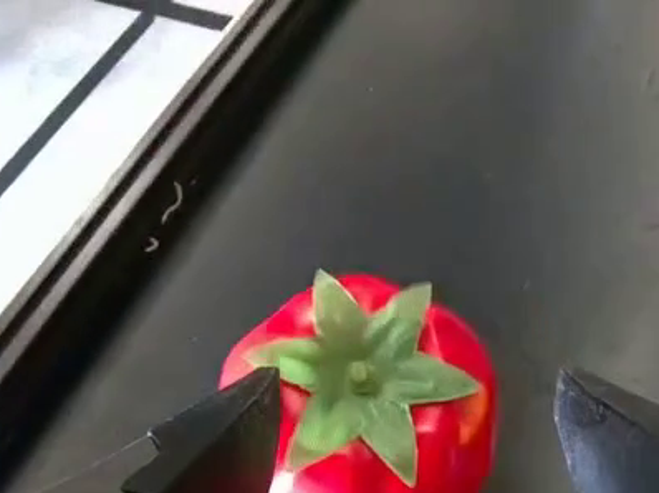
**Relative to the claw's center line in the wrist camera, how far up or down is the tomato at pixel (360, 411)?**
Down by 0.5 centimeters.

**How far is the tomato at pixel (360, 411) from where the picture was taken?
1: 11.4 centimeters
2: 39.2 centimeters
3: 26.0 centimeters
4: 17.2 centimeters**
1

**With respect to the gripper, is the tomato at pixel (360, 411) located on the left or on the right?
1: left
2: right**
1

